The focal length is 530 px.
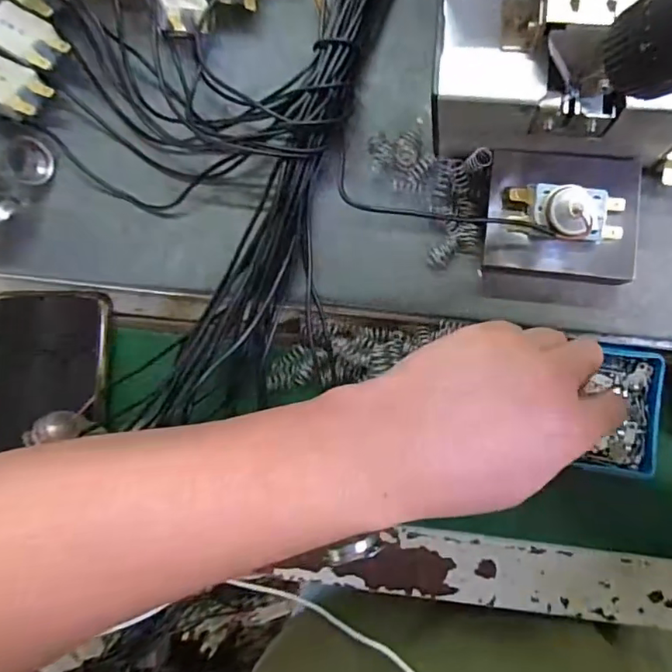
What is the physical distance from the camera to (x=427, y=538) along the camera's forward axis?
33.4cm

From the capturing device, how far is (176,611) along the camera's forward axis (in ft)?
2.313

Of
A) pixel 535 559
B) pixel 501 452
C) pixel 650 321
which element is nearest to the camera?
pixel 501 452

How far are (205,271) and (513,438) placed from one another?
0.210 m

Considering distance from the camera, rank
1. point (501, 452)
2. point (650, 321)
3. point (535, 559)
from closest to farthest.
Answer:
point (501, 452) < point (650, 321) < point (535, 559)

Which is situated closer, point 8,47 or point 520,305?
point 520,305

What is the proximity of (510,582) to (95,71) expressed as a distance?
15.84 inches

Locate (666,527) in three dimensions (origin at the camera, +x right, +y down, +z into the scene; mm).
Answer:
(199, 115, 304)

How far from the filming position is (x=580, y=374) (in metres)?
0.236

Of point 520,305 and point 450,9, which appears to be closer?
point 450,9

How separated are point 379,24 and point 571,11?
0.525ft

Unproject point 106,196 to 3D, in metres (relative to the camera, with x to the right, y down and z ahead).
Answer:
(-0.137, -0.087, 0.338)

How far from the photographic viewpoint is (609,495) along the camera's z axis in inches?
12.24

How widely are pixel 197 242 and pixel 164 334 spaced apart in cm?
7.6

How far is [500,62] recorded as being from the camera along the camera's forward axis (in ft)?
0.733

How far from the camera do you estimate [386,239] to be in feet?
1.011

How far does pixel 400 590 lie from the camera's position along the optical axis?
33.9cm

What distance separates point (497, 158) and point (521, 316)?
0.304 ft

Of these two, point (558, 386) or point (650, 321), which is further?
point (650, 321)

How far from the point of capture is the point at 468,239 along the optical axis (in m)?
0.290

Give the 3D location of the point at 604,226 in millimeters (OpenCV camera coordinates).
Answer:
(145, -58, 260)

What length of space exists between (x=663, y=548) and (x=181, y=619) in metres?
0.586

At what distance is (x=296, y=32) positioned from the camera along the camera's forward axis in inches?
13.05
